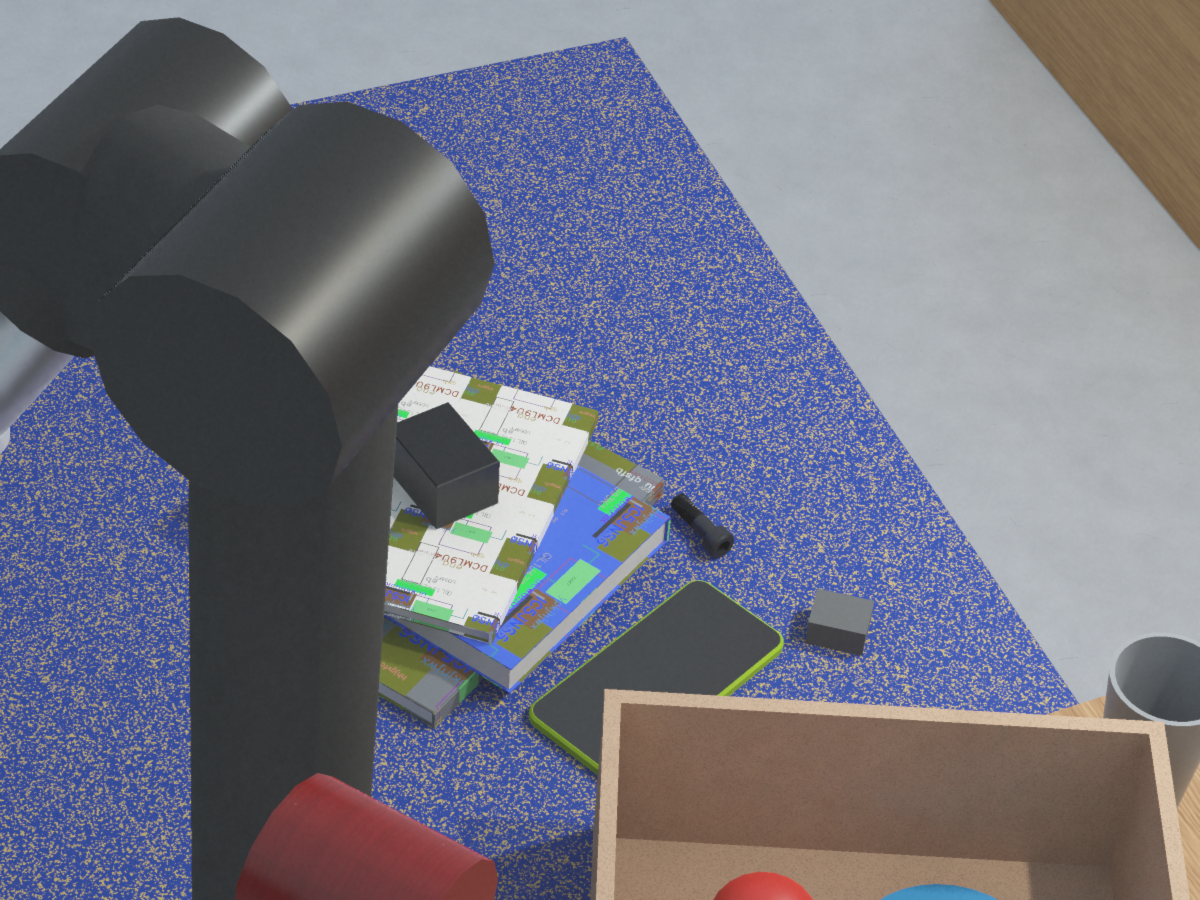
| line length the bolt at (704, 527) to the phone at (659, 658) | 0.11 m |
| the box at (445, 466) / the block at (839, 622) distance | 0.25 m |
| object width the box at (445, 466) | 0.07 m |
